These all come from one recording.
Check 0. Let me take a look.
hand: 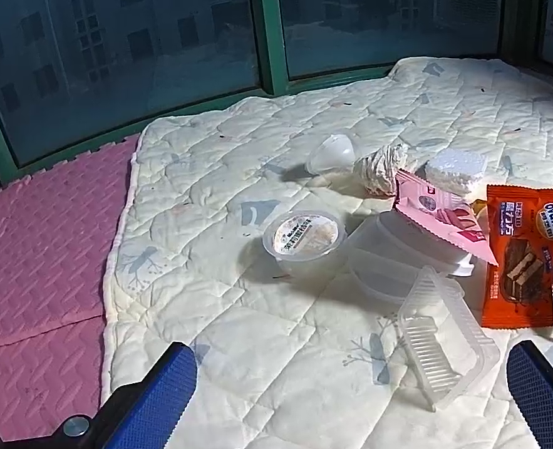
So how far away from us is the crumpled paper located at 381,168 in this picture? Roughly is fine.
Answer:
15 inches
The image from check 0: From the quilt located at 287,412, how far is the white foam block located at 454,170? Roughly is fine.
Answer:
12 inches
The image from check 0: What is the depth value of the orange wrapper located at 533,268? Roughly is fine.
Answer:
10 inches
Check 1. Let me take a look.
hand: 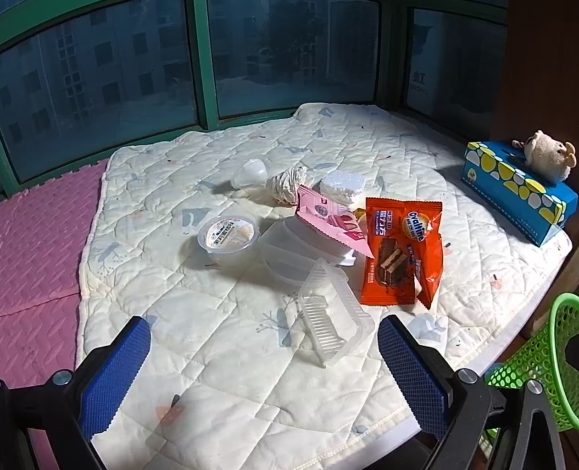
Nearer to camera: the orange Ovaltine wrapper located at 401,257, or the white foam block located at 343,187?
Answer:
the orange Ovaltine wrapper
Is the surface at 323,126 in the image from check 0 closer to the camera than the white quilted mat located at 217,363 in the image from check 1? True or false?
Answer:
false
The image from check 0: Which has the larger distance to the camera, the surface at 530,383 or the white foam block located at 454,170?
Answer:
the white foam block located at 454,170
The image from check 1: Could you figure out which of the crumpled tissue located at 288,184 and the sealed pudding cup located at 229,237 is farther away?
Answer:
the crumpled tissue
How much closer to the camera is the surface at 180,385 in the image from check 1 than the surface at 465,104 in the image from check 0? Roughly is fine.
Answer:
15 inches
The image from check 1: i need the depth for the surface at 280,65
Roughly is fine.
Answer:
27 inches
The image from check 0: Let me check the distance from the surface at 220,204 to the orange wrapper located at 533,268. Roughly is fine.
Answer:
13 inches
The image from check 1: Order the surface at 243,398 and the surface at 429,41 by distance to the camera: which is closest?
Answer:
the surface at 243,398
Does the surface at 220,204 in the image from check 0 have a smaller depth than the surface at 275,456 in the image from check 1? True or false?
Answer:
false
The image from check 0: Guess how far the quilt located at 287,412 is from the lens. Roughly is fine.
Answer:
9 inches
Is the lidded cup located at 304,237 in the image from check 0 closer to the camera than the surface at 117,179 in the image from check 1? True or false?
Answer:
true
